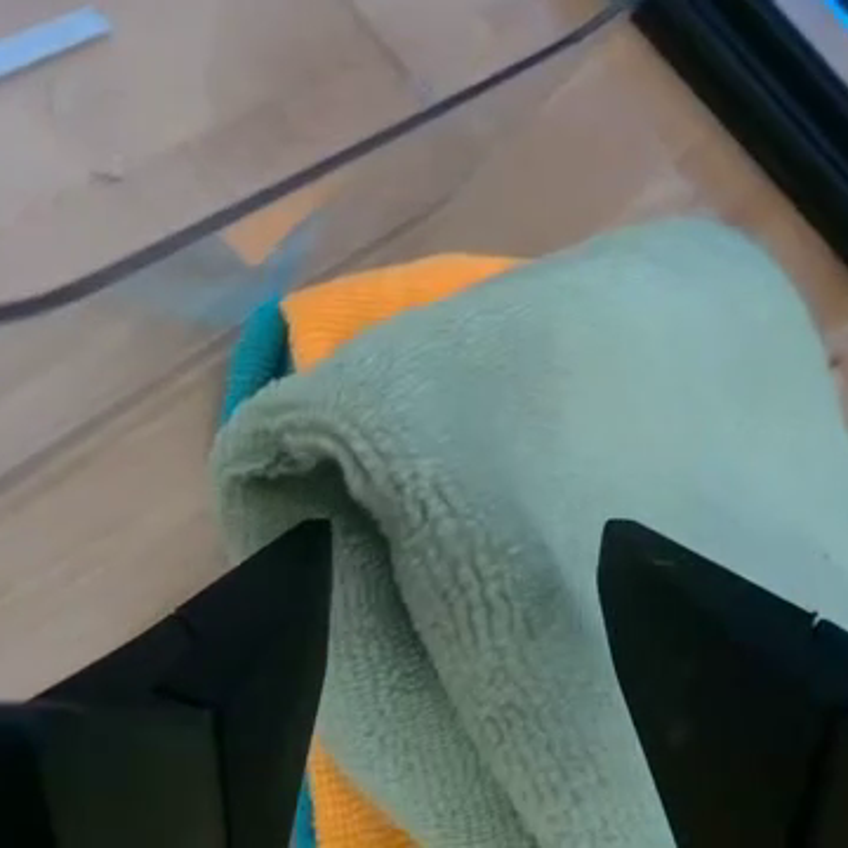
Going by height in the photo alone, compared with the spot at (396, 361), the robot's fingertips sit lower.
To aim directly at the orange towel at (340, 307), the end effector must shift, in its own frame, up.
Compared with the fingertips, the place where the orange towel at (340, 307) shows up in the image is higher.
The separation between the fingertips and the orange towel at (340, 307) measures 8.2cm.
